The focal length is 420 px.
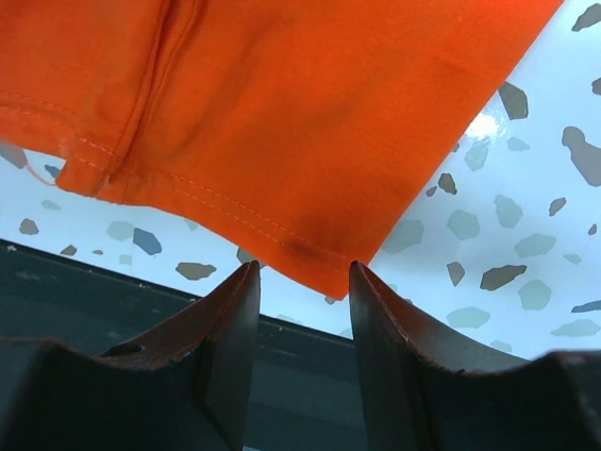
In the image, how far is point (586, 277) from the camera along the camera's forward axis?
178mm

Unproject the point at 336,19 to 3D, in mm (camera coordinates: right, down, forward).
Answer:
(11, -65, 131)

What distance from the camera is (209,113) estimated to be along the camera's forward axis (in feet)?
0.497

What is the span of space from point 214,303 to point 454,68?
0.350 ft

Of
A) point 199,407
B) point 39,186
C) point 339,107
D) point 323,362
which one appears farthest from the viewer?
point 323,362

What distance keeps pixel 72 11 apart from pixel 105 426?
142 mm

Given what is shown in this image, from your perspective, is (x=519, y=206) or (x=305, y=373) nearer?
(x=519, y=206)

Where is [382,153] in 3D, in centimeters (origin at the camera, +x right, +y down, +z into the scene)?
(3.0, -2.7, 15.4)

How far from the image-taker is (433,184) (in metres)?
0.163

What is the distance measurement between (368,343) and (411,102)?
8.5 centimetres

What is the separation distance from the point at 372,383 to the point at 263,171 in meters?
0.093

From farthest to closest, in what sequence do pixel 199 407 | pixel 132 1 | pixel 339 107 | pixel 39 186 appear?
pixel 39 186, pixel 339 107, pixel 132 1, pixel 199 407

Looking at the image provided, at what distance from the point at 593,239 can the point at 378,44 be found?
119 millimetres

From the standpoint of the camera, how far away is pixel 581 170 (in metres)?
0.153

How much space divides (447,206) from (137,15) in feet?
0.425

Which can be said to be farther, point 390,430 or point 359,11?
point 359,11

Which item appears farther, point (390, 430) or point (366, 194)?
point (366, 194)

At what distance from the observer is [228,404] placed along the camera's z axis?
0.300 ft

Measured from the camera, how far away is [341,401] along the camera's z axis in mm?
236

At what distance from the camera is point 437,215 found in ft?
0.557

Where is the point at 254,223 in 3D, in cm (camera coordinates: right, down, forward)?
(-1.9, -0.1, 17.4)

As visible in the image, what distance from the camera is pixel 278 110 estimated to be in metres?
0.150

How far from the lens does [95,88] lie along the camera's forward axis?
0.465ft
